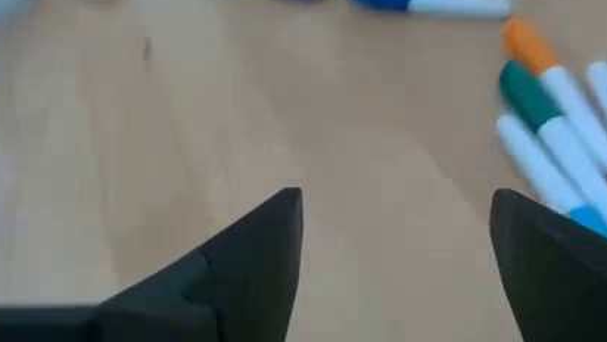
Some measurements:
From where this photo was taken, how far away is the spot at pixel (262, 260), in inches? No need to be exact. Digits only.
3
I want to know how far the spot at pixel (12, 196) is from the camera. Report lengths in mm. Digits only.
271
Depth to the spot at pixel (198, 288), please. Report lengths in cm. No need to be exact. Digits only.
7
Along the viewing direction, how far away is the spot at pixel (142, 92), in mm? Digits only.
287
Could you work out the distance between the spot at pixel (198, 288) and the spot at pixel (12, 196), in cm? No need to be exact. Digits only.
25
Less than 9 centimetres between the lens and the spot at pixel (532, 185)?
nope
